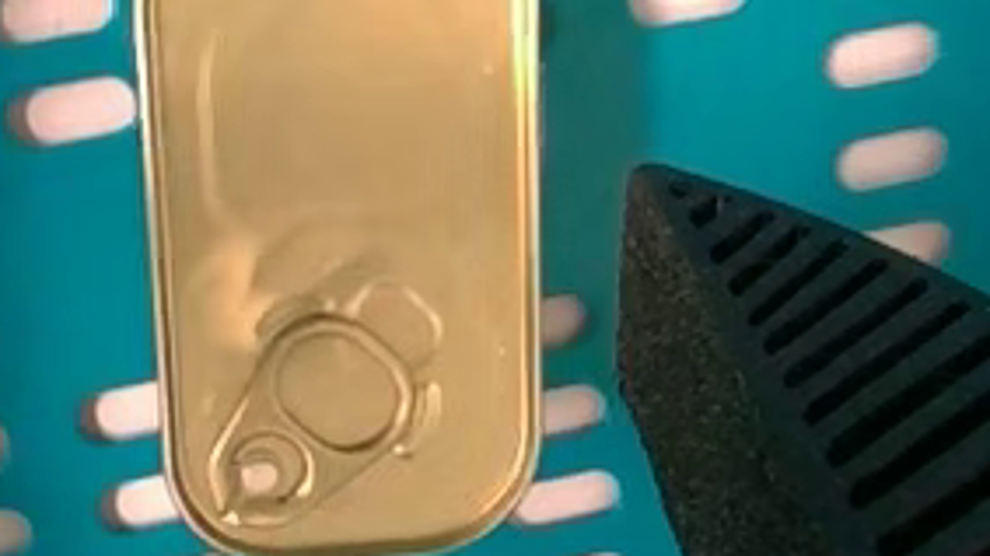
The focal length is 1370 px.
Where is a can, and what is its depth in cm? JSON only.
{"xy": [341, 169], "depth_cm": 19.5}
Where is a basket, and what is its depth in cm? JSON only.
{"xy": [778, 117], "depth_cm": 25.6}
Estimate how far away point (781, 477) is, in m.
0.09
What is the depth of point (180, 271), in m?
0.20
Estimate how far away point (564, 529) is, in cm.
26.6
